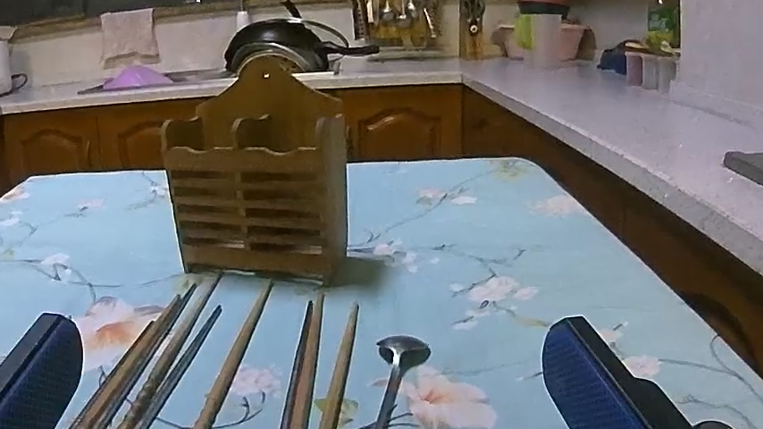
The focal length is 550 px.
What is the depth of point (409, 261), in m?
0.478
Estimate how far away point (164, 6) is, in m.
2.146
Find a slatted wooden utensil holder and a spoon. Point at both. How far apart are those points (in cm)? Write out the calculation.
Slatted wooden utensil holder: pixel (256, 176), depth ≈ 44.5 cm
Spoon: pixel (406, 354), depth ≈ 34.2 cm
Offset across the image ≈ 15.5 cm
Depth offset = 44.5 - 34.2 = 10.3 cm
Distance = √(offset across the image² + depth offset²) = √(15.5² + 10.3²) = 18.6 cm
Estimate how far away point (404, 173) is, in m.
0.732
